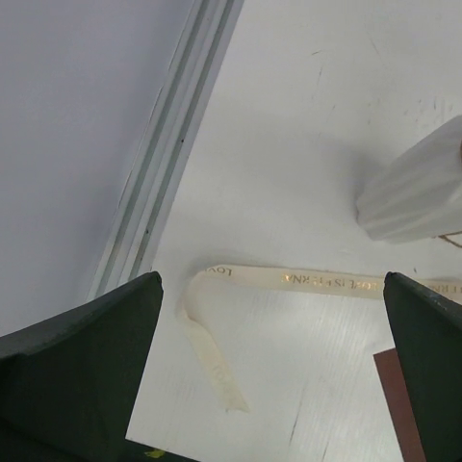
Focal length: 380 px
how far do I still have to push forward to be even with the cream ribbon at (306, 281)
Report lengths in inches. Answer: 6.0 inches
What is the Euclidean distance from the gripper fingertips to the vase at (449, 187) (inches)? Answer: 6.1 inches
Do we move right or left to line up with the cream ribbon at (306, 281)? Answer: right
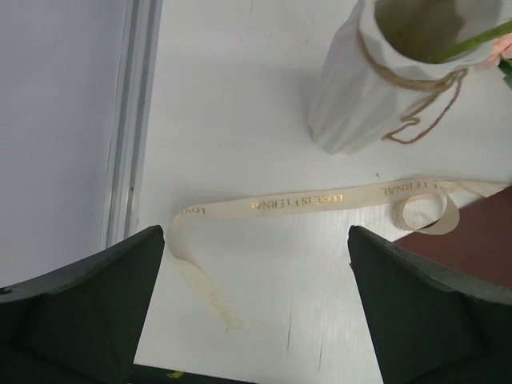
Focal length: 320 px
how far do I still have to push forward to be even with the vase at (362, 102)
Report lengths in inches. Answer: 3.5 inches
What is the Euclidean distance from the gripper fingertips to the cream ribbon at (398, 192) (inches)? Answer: 11.0 inches
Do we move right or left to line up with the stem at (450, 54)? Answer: right
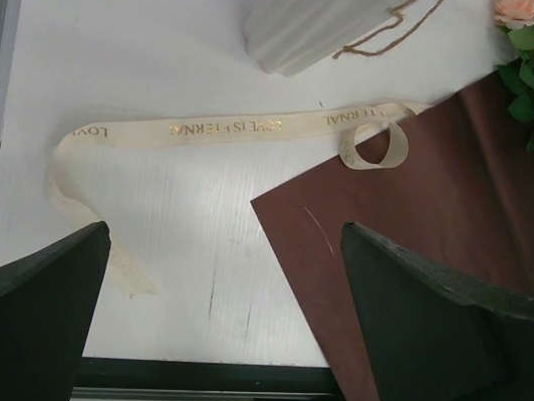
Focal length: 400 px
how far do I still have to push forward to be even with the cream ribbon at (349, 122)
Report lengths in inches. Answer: 9.0 inches
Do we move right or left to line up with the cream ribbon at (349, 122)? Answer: right
